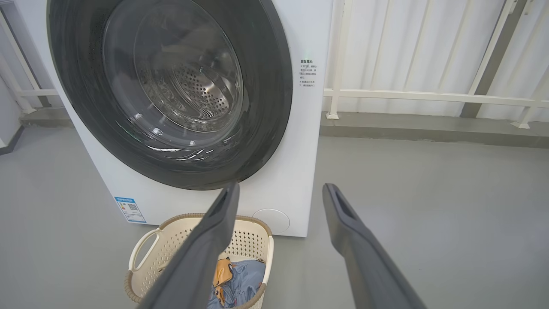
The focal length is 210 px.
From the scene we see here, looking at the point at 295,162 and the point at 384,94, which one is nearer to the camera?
the point at 295,162

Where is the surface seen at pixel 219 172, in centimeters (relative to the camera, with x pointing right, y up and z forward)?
(-11.2, -4.1, 45.9)

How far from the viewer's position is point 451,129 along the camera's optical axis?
1.122m

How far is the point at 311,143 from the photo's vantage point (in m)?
0.441

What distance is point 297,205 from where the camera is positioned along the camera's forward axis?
537mm

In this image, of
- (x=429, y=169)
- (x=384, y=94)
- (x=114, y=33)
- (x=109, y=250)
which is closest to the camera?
(x=114, y=33)

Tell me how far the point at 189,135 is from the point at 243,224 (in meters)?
0.251

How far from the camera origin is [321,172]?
91.5 centimetres

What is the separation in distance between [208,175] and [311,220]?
0.376 m

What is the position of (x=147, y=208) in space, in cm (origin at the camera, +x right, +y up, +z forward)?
(-35.4, -15.6, 60.6)

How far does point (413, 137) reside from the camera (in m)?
1.173

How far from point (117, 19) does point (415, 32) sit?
121.2cm

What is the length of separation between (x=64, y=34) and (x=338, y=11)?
3.396ft

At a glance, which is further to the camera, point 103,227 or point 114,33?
point 103,227

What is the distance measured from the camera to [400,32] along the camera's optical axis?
102.5cm

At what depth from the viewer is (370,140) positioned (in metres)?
1.183

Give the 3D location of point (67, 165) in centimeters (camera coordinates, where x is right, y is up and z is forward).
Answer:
(-98.0, -5.4, 99.9)

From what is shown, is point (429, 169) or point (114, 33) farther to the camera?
point (429, 169)

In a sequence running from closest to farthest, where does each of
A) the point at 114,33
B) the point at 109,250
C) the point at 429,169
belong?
1. the point at 114,33
2. the point at 109,250
3. the point at 429,169

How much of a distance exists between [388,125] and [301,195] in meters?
0.911

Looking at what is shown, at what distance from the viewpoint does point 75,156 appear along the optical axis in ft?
3.508

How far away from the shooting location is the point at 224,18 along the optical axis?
1.074 ft

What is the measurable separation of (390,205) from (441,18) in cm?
92.9
